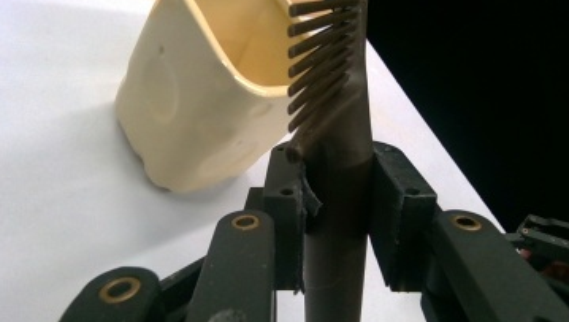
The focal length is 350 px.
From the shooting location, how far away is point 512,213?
1.041m

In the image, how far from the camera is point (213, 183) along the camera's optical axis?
230 mm

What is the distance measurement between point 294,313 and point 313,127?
18.1cm

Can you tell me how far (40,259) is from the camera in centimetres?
16.8

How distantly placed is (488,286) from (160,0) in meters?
0.172

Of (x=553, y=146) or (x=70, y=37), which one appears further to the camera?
(x=553, y=146)

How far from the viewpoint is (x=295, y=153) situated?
9.4cm

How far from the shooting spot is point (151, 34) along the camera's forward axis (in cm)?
17.3

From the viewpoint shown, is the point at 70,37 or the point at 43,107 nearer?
the point at 43,107

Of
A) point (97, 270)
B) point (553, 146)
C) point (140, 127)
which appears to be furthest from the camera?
point (553, 146)

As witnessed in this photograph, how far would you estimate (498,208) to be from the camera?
41.81 inches

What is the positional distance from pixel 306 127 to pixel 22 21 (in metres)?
0.234

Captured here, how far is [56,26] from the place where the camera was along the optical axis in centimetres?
23.9

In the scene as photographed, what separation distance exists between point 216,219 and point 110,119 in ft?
0.310

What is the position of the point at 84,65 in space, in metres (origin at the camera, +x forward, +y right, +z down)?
(0.236, -0.134, -0.064)

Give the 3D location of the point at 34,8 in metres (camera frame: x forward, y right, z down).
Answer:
(0.236, -0.167, -0.102)

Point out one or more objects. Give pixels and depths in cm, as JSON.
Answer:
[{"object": "cream cup", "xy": [200, 94], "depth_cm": 15.9}, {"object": "dark comb", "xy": [341, 141], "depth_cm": 9.1}]

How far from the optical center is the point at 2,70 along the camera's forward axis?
204mm
